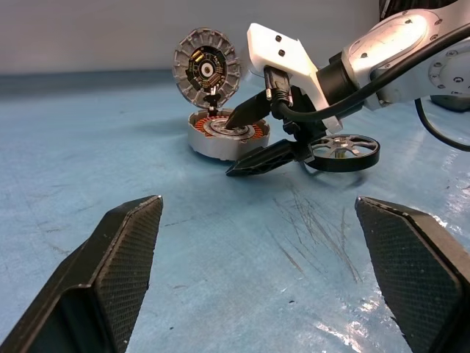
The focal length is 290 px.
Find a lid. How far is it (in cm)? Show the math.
Location: (206, 64)
Edge pixels: (180, 42), (232, 94)
Size in pixels = √((232 − 180)² + (94 − 42)²) = 74 px
Real size ≈ 8.9 cm
Depth = focal length × real size ÷ size in pixels = 290 × 8.9 ÷ 74 = 34.9 cm
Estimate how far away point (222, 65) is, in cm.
36.2
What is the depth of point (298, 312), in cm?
17.5
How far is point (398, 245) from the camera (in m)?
0.08
